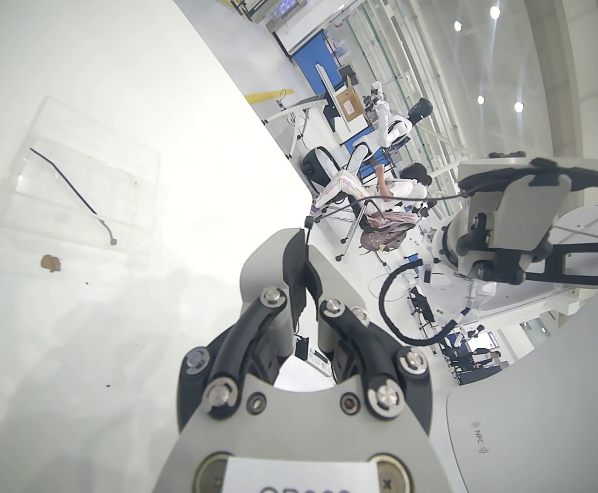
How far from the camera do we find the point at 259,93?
268.5cm

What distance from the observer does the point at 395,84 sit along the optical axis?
5.002 metres

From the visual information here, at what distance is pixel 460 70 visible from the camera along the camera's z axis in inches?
168.44

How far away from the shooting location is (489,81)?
3865mm

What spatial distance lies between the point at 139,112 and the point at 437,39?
6.195 m

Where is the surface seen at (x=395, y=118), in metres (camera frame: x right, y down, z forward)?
(0.961, -1.353, 2.317)

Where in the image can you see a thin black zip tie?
[306,233]

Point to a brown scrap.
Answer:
(50,262)

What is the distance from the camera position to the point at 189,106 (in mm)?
362

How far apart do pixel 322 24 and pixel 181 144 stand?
5.812m

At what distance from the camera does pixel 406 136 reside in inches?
97.34

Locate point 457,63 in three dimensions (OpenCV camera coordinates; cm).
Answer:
(311.1, -374.1, 423.3)

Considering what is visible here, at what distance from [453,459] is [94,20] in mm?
751

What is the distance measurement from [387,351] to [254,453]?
47mm

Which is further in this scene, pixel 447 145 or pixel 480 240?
pixel 447 145

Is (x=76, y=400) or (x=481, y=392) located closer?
(x=76, y=400)

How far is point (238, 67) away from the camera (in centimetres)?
243.3

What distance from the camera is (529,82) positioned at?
318.9cm

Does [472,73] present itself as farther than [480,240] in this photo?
Yes

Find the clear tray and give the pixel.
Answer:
(108, 154)
